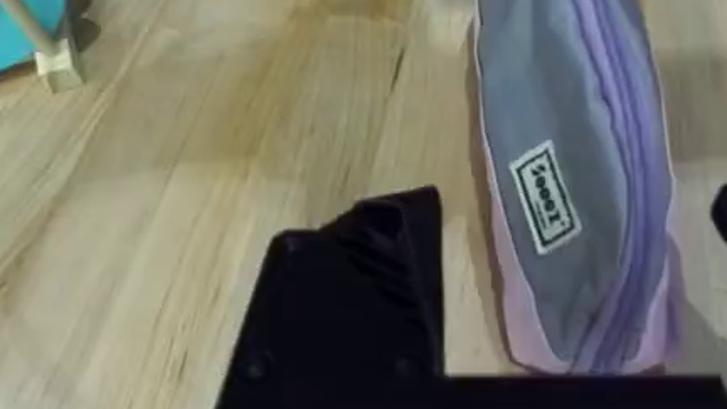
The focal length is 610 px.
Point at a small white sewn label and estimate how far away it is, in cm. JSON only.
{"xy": [542, 175], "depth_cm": 22.8}
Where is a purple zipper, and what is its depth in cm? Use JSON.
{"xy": [616, 103], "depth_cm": 20.7}
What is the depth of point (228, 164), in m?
0.290
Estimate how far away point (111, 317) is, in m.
0.250
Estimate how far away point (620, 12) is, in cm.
22.5
